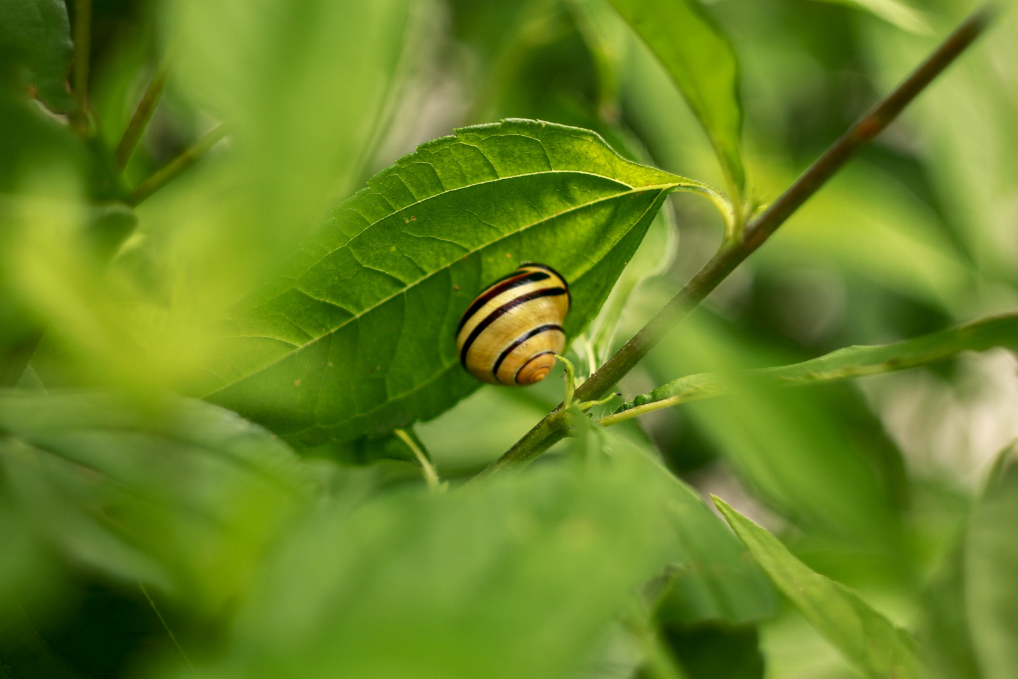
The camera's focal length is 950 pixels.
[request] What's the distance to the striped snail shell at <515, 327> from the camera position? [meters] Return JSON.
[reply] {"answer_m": 0.167}
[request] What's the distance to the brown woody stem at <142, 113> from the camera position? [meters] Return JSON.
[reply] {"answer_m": 0.167}
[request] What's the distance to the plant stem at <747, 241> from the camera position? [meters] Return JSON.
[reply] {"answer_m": 0.143}
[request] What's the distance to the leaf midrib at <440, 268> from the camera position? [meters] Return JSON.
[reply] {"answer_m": 0.145}
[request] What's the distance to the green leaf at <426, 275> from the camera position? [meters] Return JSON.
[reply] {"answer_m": 0.145}
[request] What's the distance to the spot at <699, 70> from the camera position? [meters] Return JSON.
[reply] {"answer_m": 0.145}
